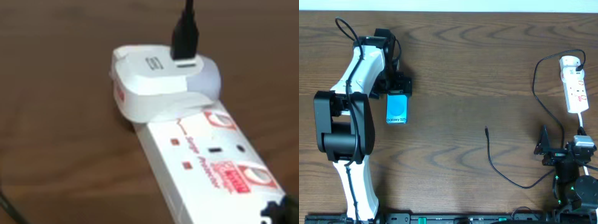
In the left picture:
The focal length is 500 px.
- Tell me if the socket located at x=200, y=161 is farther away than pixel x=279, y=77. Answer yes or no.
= no
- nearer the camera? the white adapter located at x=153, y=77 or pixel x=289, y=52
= white adapter located at x=153, y=77
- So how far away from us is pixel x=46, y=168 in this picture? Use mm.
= 338
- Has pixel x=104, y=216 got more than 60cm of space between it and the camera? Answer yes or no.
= no
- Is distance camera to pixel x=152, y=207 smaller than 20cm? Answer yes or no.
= no
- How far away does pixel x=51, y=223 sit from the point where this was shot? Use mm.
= 300
